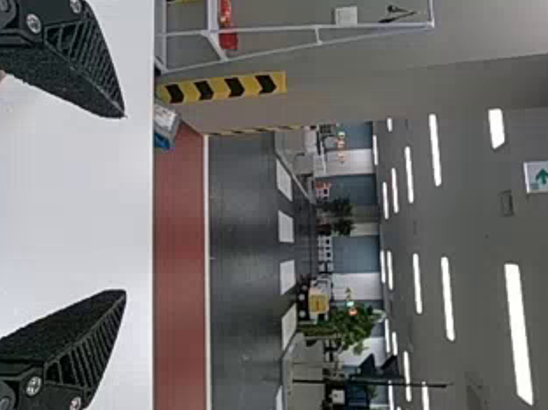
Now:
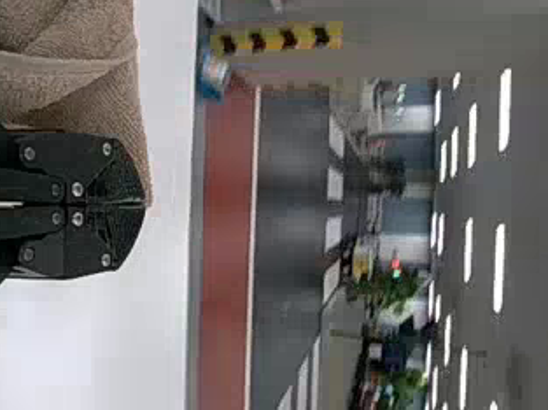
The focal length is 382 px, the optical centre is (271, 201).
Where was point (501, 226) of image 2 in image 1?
[444, 260]
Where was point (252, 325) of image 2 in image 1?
[212, 380]
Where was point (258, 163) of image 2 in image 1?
[209, 209]
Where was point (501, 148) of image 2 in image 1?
[437, 183]
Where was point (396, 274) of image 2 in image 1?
[352, 312]
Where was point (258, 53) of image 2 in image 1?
[205, 101]
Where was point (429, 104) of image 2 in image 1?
[368, 147]
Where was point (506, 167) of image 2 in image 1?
[443, 199]
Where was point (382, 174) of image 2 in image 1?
[330, 214]
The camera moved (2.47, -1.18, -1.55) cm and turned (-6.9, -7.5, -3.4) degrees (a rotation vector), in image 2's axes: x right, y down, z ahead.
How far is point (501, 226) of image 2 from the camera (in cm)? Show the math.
Same point in image 1: (444, 260)
Lens distortion: small
With the camera's turn undone = (444, 260) rotated by (6.9, 7.5, 3.4) degrees = (503, 228)
Disparity in x = 503 − 501 = 2 px, too small to triangulate
Depth ≈ 568.5 cm
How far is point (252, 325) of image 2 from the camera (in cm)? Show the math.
Same point in image 1: (212, 380)
Lens distortion: small
With the camera's turn undone = (212, 380) rotated by (6.9, 7.5, 3.4) degrees = (255, 323)
Disparity in x = 255 − 252 = 3 px, too small to triangulate
Depth ≈ 331.2 cm
